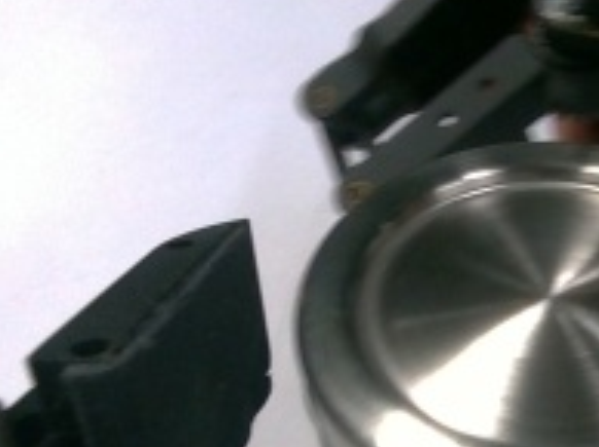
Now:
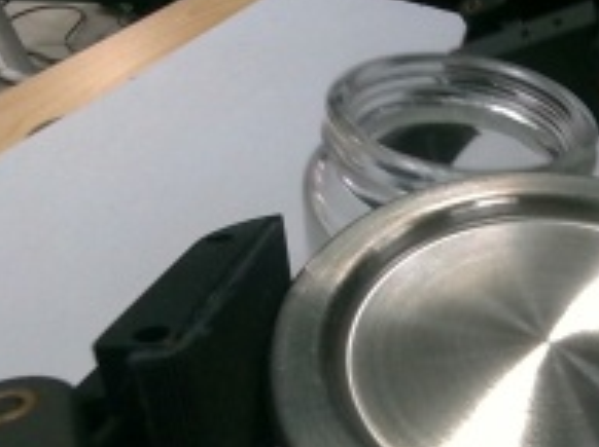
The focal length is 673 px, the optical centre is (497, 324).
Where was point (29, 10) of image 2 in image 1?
out of view
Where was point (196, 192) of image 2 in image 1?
out of view
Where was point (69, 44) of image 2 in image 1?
out of view
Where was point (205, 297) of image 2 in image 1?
on the gripper
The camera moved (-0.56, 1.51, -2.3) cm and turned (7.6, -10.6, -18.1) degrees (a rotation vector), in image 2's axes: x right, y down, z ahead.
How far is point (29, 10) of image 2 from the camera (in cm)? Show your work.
Match in image 1: out of view, so can't triangulate
Estimated depth ≈ 184.1 cm
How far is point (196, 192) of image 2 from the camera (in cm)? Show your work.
Match in image 1: out of view, so can't triangulate
Estimated depth ≈ 38.0 cm
